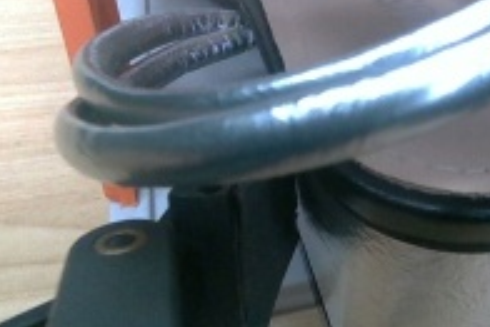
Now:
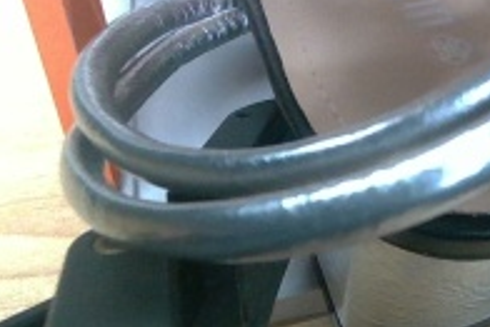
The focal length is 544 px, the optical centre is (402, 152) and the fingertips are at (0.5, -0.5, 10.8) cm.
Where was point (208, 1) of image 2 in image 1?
[216, 18]
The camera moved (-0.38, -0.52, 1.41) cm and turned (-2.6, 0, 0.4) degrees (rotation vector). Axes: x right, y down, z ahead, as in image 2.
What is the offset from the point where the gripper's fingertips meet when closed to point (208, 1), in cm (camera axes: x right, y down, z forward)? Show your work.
In image 1: (216, 18)
Lens distortion: small
With the camera's turn undone = (216, 18) rotated by (2.6, 0, -0.4) degrees = (213, -7)
Parallax in y = -7 - 1 = -8 px, too small to triangulate
Depth by eye: about 11.8 cm
Right of the camera = (x - centre x) * depth / focal length = (208 - 402) * 11.8 / 544 = -4.2 cm
Down from the camera = (y - centre y) * depth / focal length = (1 - 152) * 11.8 / 544 = -3.3 cm
From the fingertips = (right, down, depth) - fingertips = (-4.2, -3.3, 11.8) - (0.5, -0.5, 10.8) = (-4.7, -2.8, 1.0) cm
Is that point where the fingertips would close? no
